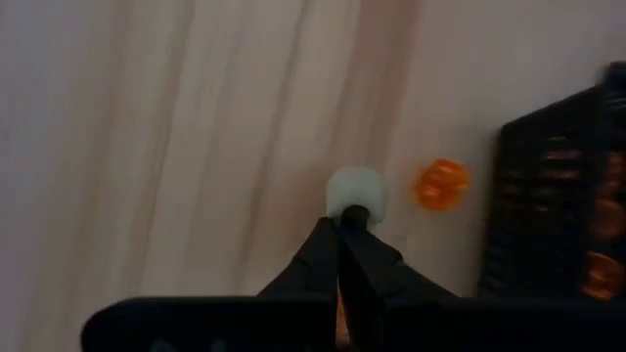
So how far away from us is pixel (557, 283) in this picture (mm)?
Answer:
110 millimetres
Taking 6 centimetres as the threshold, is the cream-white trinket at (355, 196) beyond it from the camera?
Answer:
yes
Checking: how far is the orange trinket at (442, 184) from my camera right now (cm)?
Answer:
14 centimetres
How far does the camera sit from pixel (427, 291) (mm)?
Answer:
61 millimetres
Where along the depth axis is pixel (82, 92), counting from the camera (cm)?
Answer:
11 centimetres
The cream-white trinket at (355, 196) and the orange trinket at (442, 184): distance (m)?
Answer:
0.05 metres
